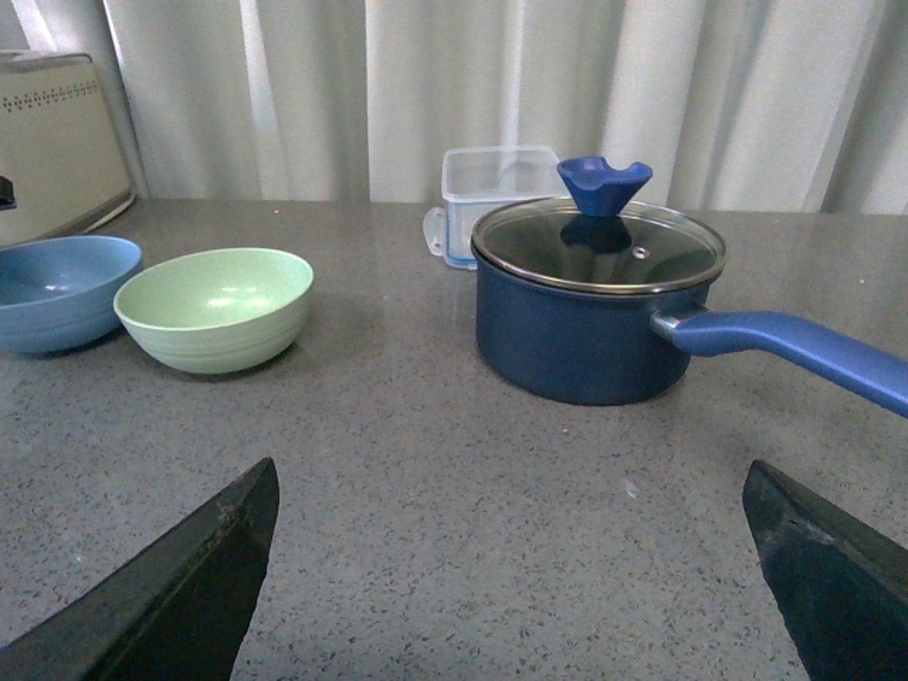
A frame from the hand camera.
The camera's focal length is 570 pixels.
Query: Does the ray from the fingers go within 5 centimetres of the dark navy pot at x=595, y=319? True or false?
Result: False.
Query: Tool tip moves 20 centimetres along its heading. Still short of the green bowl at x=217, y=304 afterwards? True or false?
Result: True.
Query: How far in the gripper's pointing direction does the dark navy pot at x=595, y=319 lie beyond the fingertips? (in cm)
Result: 22.5 centimetres.
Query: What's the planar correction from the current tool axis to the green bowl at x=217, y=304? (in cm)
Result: 20.5 centimetres left / 13.3 centimetres down.
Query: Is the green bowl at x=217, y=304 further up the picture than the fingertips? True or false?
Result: True.
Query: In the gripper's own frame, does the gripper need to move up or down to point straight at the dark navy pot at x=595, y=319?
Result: Down.
